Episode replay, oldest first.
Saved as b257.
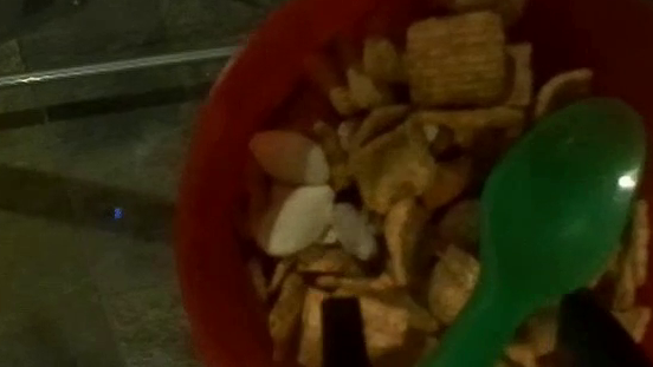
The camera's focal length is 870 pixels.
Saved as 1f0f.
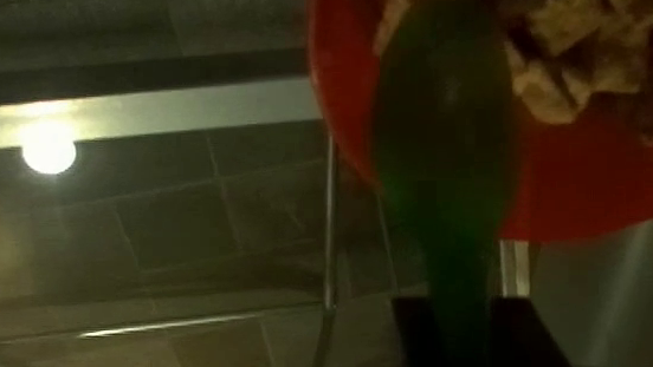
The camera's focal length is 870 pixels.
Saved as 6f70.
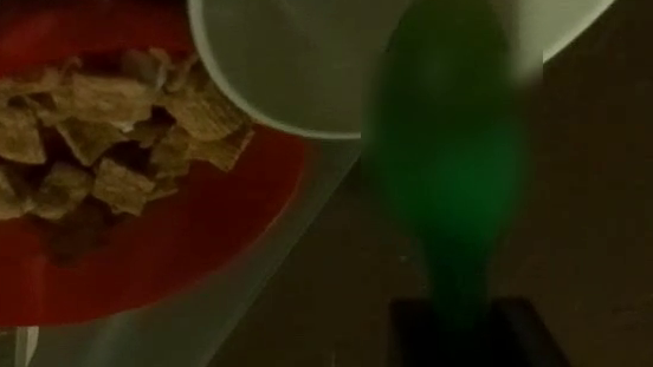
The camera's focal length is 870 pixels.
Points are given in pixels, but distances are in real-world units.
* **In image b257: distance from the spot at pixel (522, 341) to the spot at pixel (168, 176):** 81.0 centimetres.
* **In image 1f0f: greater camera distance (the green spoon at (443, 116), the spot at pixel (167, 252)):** The spot at pixel (167, 252).
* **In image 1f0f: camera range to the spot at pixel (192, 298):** 143.1 centimetres.
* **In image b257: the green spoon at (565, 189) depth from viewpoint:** 17.9 centimetres.
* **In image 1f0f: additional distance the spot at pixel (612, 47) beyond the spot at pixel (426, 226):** 2.5 centimetres.
